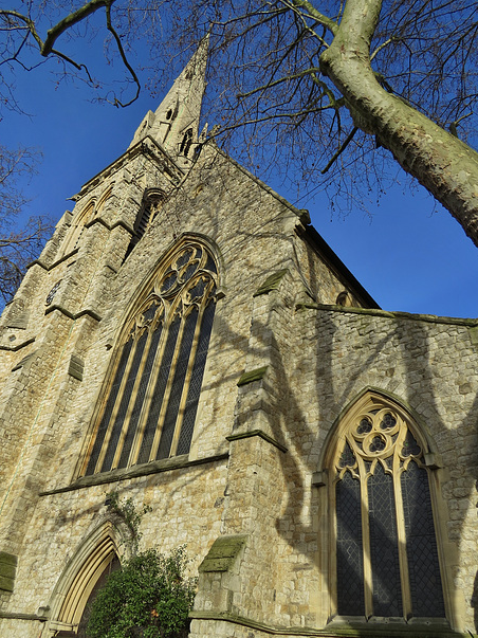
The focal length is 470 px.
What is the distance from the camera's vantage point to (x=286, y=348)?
8.34 meters

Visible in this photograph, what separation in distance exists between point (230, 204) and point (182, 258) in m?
2.04

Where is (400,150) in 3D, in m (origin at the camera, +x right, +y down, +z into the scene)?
(1.48, -1.55, 4.35)

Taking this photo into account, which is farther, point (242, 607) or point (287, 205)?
point (287, 205)

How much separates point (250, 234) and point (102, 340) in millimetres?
5590

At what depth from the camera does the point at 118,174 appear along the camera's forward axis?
21.3 m

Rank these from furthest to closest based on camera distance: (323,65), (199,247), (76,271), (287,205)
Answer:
(76,271) > (199,247) > (287,205) > (323,65)

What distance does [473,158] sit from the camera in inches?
148

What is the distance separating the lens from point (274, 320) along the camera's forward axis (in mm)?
8242

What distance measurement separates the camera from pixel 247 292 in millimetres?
9641

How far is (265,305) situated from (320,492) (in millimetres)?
3290

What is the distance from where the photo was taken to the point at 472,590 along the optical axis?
5.15 metres

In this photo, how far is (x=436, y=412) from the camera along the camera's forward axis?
6335 mm

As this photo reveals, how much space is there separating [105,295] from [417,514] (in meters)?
11.7

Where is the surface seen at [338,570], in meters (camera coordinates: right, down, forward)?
(1.33, 3.35, 6.30)

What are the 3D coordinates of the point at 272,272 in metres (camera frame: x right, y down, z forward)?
(0.66, -0.93, 9.45)

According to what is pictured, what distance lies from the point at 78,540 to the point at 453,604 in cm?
685

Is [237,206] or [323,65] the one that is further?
[237,206]

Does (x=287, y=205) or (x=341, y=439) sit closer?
(x=341, y=439)

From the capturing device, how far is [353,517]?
6532mm

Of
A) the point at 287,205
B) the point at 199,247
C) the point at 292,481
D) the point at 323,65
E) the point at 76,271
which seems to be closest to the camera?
the point at 323,65

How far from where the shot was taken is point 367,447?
22.5 feet

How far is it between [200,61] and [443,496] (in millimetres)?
7945
